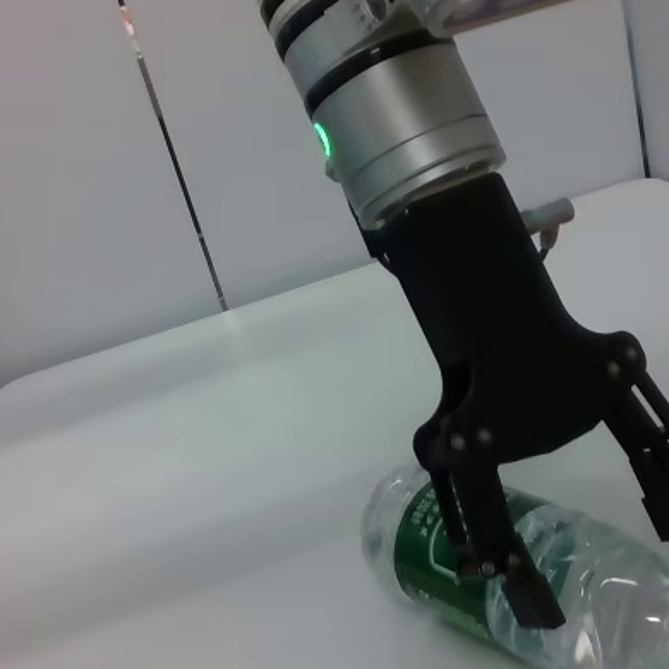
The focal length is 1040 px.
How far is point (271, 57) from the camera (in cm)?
82.3
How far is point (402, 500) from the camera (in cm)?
43.3
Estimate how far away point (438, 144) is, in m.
0.326
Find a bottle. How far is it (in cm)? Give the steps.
Position in the image: (638, 637)
Edges: (536, 668), (607, 525)
Apparent size = √((607 - 536)² + (668 - 525)²) = 160 px
Physical size ≈ 5.8 cm
Distance from the camera = focal length · physical size / apparent size = 1040 · 5.8 / 160 = 37.7 cm
